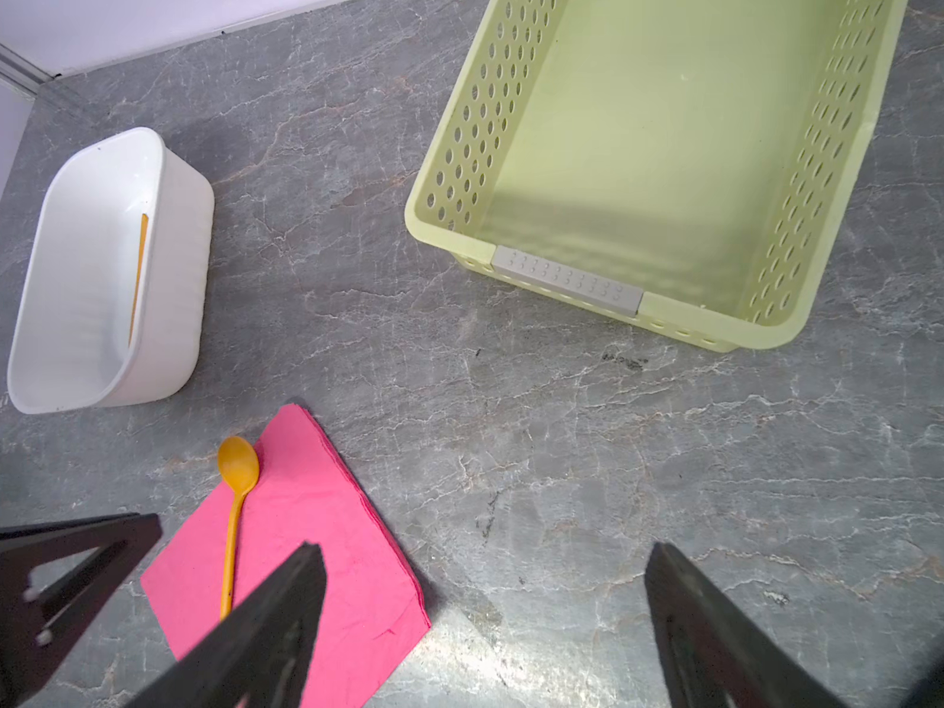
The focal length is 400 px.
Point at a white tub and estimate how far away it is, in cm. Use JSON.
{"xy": [73, 361], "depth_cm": 39.7}
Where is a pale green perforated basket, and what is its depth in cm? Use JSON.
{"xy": [637, 176], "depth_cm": 28.4}
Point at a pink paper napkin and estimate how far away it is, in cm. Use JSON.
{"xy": [306, 502], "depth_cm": 31.1}
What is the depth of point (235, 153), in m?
0.426
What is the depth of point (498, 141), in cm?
30.2
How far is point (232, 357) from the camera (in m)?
0.368
